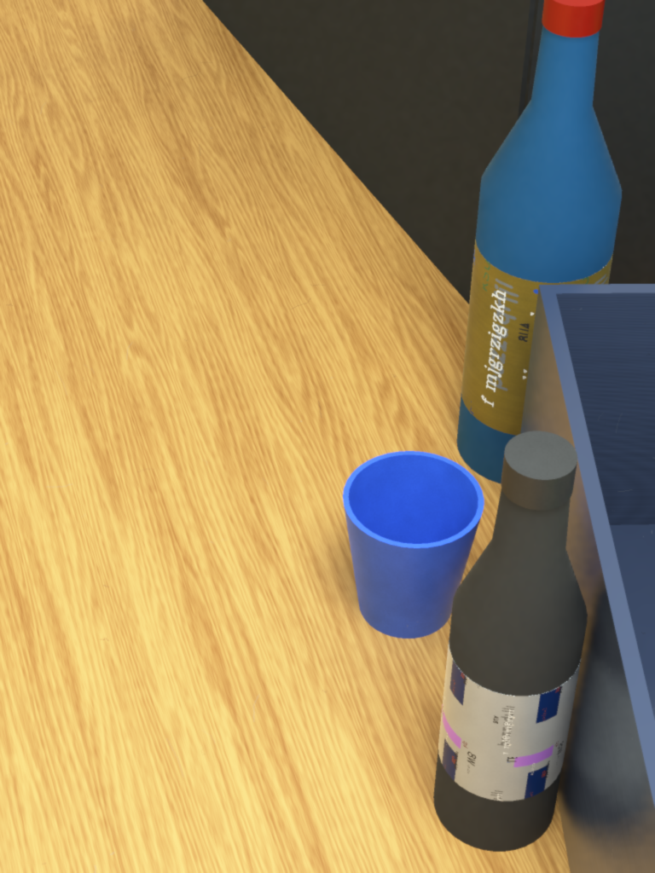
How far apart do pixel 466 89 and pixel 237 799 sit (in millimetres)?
473

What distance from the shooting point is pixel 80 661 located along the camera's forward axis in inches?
37.30

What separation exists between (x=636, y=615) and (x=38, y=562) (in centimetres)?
33.3

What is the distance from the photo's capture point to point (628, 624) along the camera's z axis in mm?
746

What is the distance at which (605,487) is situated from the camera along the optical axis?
1.010m

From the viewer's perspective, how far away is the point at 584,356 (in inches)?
37.25

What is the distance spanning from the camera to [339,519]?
40.67 inches

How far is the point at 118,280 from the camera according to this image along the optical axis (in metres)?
1.202

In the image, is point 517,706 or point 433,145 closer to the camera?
point 517,706

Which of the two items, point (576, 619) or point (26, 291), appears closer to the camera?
point (576, 619)

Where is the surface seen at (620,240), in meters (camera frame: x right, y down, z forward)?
(0.190, -0.127, 1.161)

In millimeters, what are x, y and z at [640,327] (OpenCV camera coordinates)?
(164, -57, 935)

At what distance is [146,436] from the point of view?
108.4 cm

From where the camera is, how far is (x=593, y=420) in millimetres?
976

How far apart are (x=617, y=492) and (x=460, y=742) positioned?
9.52 inches

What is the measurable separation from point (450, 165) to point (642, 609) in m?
0.336

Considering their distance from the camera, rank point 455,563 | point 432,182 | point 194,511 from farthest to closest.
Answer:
point 432,182 → point 194,511 → point 455,563
